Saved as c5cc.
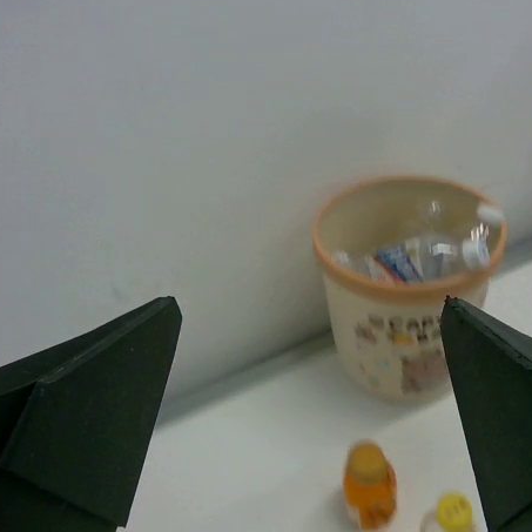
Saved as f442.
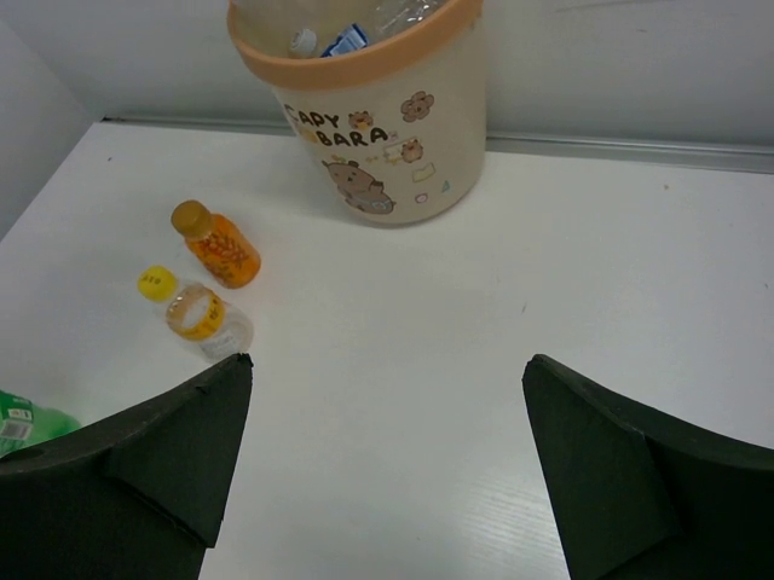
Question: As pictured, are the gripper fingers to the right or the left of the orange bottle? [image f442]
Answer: Right

